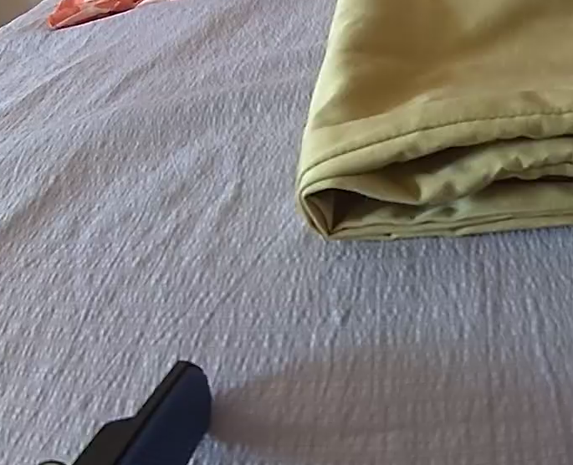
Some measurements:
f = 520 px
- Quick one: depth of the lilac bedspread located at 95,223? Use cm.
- Estimated at 18.2 cm.
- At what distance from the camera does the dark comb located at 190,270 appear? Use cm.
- I can't see the dark comb here.
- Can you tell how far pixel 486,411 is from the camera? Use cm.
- 10.5 cm from the camera.
